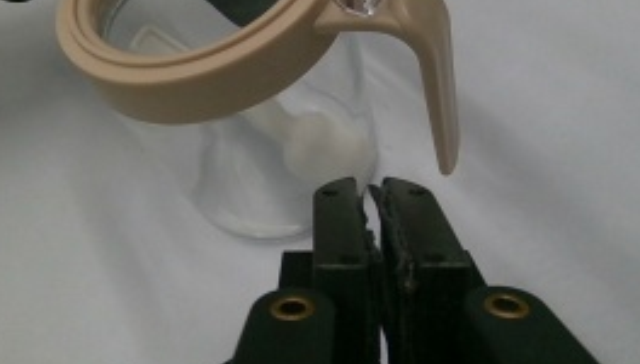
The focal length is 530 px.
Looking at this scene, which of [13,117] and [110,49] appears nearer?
[110,49]

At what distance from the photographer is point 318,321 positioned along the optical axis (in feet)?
0.218

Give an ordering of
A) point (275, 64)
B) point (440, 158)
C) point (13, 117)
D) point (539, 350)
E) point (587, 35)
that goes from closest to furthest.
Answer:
point (539, 350) → point (275, 64) → point (440, 158) → point (587, 35) → point (13, 117)

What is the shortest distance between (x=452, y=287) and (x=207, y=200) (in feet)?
0.510

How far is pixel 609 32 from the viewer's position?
8.57 inches

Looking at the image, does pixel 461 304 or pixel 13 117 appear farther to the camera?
pixel 13 117

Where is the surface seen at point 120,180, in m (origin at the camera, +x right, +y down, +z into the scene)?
(-0.087, 0.000, 0.229)

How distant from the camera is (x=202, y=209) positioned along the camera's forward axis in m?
0.213

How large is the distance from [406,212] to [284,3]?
0.059 meters

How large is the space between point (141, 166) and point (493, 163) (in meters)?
0.147

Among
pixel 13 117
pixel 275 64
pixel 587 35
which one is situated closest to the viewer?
pixel 275 64

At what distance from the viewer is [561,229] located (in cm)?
17.9

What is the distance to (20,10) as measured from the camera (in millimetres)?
310

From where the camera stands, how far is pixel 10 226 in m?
0.227

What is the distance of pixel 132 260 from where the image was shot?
8.15 inches

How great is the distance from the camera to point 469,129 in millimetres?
207

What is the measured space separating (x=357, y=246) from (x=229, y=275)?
123mm

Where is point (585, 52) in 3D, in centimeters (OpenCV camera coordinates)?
(10.9, -5.3, 21.5)

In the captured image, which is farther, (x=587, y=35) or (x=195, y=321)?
(x=587, y=35)

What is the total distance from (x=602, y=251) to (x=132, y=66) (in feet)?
0.505

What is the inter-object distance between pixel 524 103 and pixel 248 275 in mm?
126

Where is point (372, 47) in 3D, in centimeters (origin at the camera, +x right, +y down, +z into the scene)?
(2.4, -6.1, 24.0)

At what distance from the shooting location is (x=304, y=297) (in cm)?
7.2
